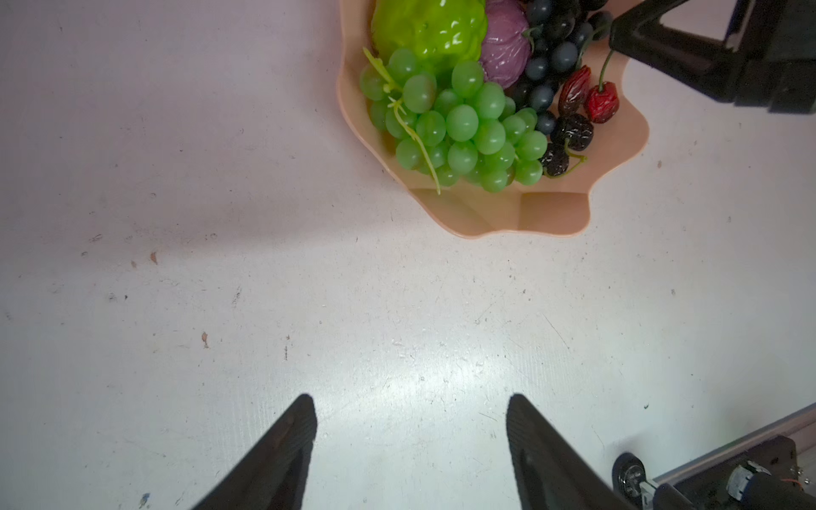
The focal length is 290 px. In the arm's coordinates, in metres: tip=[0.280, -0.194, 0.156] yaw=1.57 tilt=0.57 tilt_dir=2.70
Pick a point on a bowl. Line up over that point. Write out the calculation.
Bowl: at (545, 208)
Spot straight below the gripper: (359, 325)
Error right in the picture ≈ 0.142 m
Error up in the picture ≈ 0.088 m
Picture right, in the arm's axes = (cos(yaw), sin(yaw)) = (cos(1.57), sin(1.57)) = (0.001, 1.000)
Picture up, in the arm's axes = (-sin(yaw), cos(yaw)) = (-1.000, 0.001)
Move = error right · picture right + error up · picture up = 0.142 · (0.001, 1.000) + 0.088 · (-1.000, 0.001) = (-0.088, 0.142) m
Target = tip + move = (0.280, -0.194) + (-0.088, 0.142) = (0.192, -0.052) m
Distance to move = √((-0.088)² + 0.142²) = 0.167 m
Lined up before the move (within 0.02 m)? 0.167 ≥ 0.02, so no
